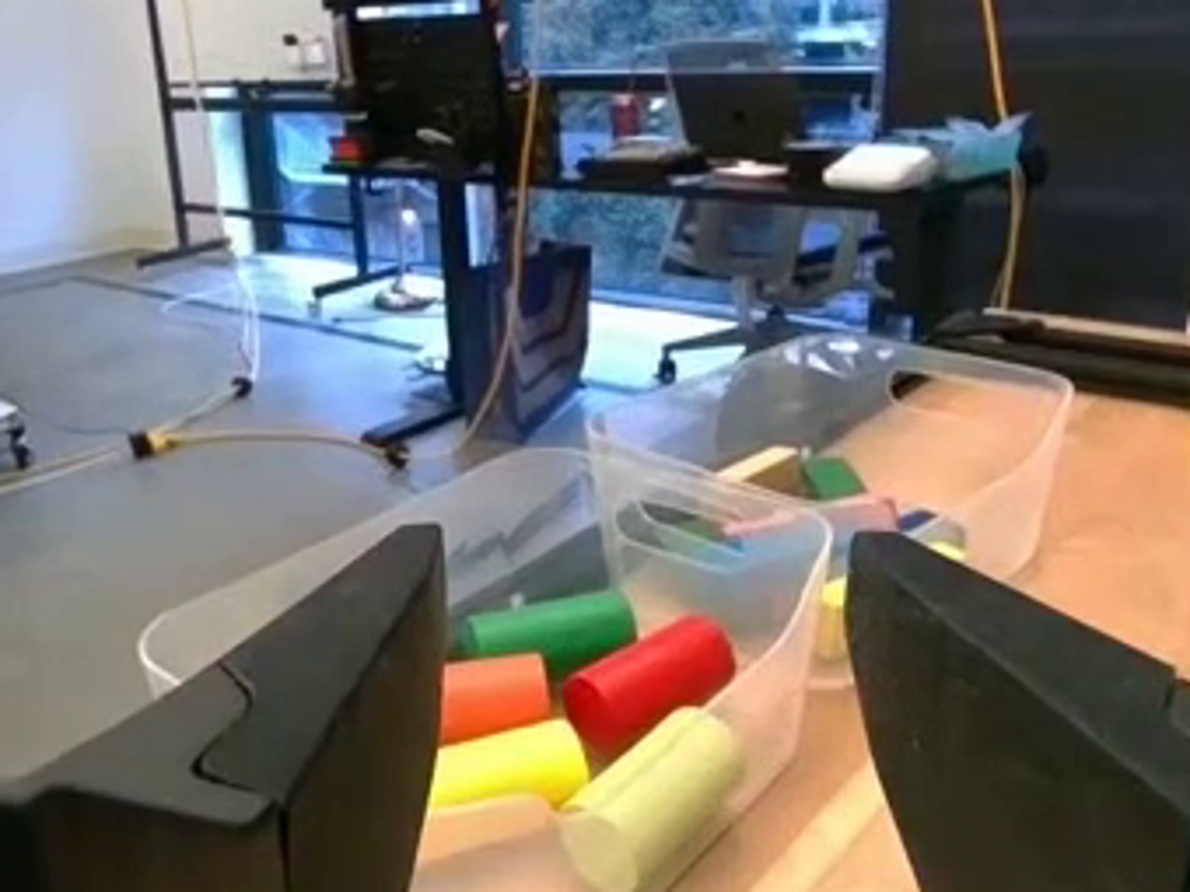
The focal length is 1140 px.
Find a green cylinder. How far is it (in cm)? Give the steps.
Position in the image: (572, 627)
Opposite edges: (464, 657), (636, 623)
Apparent span = √((636 - 464)² + (657 - 623)²) = 175 px
Real span ≈ 6.4 cm
Depth = focal length · real span / apparent span = 1140 · 6.4 / 175 = 41.7 cm
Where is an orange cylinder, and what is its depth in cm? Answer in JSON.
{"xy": [495, 687], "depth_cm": 37.8}
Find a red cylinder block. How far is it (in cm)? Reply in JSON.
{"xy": [666, 673], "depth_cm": 38.7}
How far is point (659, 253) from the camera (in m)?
3.577
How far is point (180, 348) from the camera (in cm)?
404.1
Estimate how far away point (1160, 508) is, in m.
0.559
